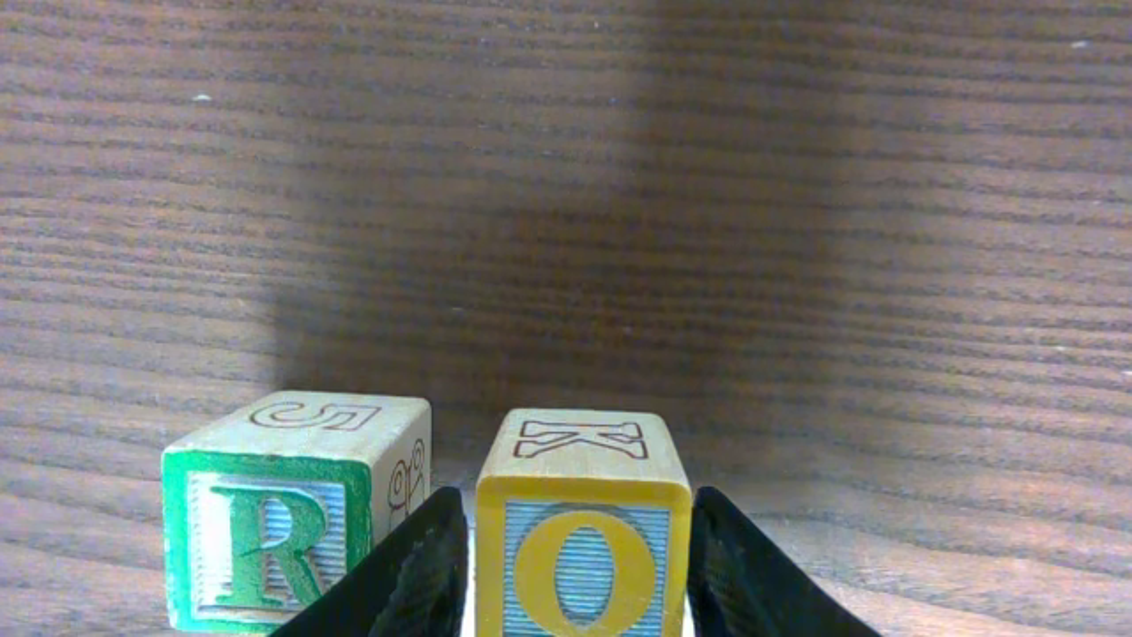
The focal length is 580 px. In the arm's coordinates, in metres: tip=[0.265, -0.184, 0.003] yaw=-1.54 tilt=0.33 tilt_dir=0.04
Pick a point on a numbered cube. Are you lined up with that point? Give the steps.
Numbered cube: at (584, 494)
Going straight down, the gripper lands at: (565, 523)
Gap right in the picture: about 0.002 m
Gap up in the picture: about 0.013 m
Picture right, in the arm's axes = (cos(yaw), sin(yaw)) = (cos(-1.54), sin(-1.54)) = (0.031, -1.000)
Picture up, in the arm's axes = (-sin(yaw), cos(yaw)) = (1.000, 0.031)
Move = gap right * picture right + gap up * picture up = 0.002 * (0.031, -1.000) + 0.013 * (1.000, 0.031) = (0.013, -0.002) m
New position = tip + move = (0.265, -0.184) + (0.013, -0.002) = (0.278, -0.186) m
Length of the move = sqrt(0.013^2 + (-0.002)^2) = 0.013 m
Lined up (within 0.02 m)? 0.013 < 0.02, so yes
